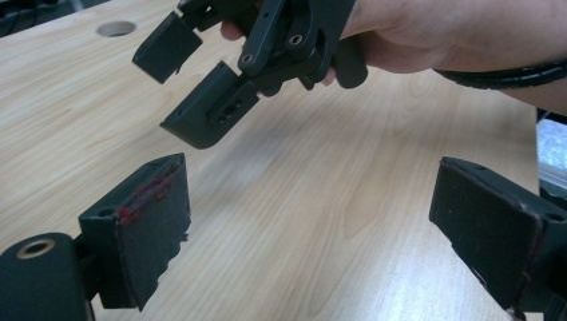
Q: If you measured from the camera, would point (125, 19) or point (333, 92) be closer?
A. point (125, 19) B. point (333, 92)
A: B.
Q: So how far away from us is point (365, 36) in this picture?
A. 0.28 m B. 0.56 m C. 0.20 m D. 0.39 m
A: C.
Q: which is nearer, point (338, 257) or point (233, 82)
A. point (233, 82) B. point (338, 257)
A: A.
